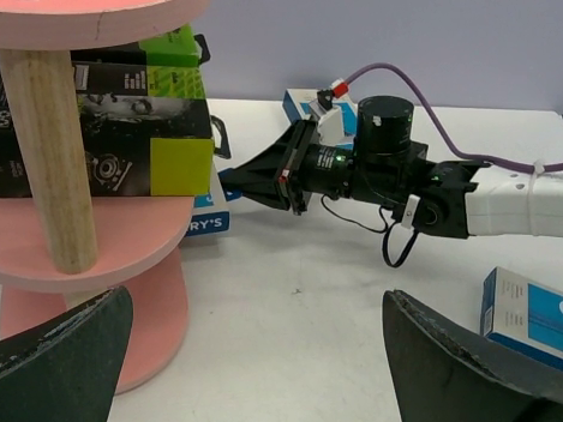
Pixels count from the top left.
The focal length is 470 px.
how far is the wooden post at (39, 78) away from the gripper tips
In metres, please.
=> About 0.139 metres straight-line.
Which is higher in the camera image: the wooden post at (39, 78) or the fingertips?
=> In the camera image, the wooden post at (39, 78) appears higher than the fingertips.
